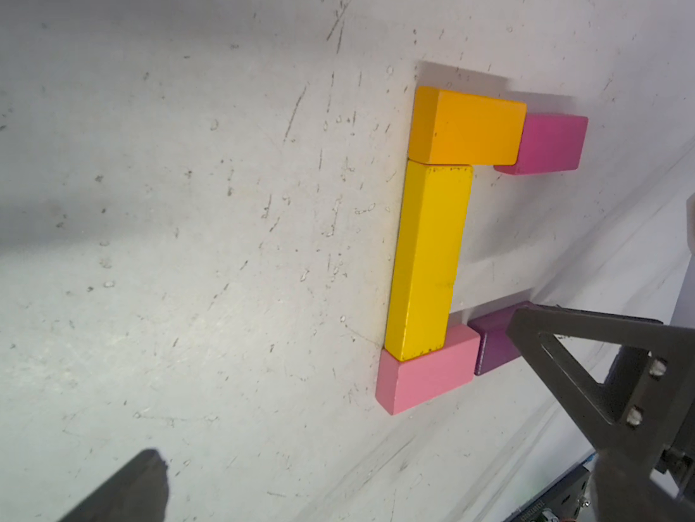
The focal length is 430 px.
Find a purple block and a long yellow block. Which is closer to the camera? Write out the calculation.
Purple block: at (497, 350), depth: about 26.0 cm
Long yellow block: at (433, 192), depth: about 18.8 cm
Compare the depths: 18.8 < 26.0
Answer: long yellow block
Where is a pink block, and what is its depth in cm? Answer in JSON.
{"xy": [413, 382], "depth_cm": 21.7}
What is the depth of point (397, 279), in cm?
20.4
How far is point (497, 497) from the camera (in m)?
0.359
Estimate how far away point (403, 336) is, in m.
0.205
